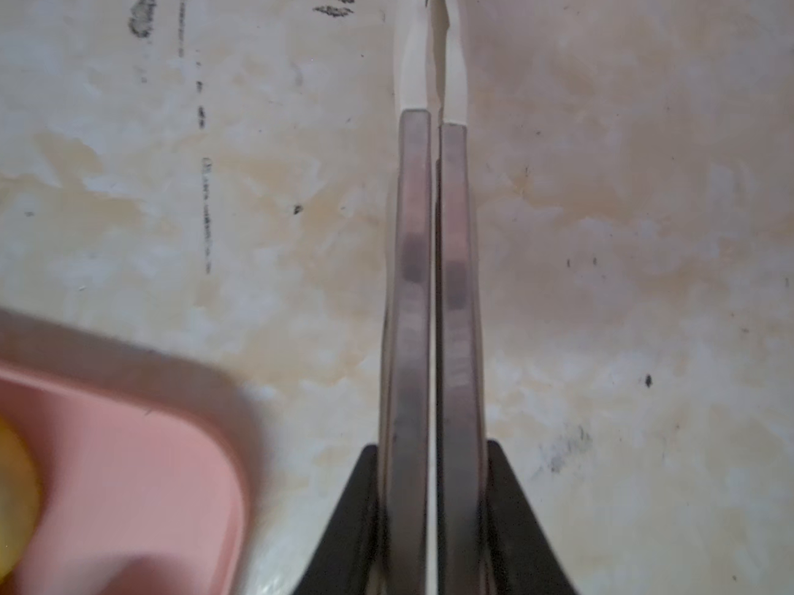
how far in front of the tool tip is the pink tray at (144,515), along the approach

~2.9cm.

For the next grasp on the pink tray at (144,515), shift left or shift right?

Left.

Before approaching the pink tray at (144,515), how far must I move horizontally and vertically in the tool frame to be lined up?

9.9cm to the left, 6.2cm down.

